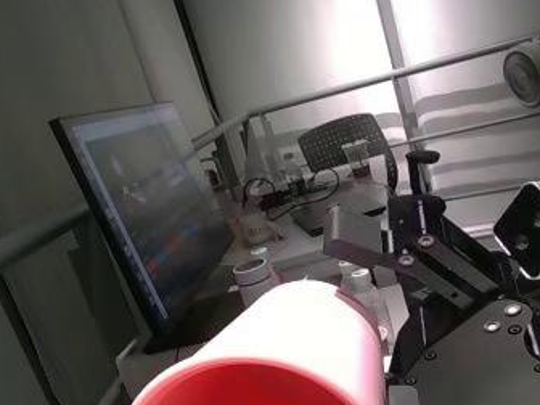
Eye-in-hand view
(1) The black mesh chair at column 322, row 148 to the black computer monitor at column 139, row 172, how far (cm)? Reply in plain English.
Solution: Measured in 3D, the distance from the black mesh chair at column 322, row 148 to the black computer monitor at column 139, row 172 is 190.5 centimeters.
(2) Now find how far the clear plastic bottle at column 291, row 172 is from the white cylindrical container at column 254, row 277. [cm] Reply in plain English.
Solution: The white cylindrical container at column 254, row 277 and the clear plastic bottle at column 291, row 172 are 138.3 centimeters apart.
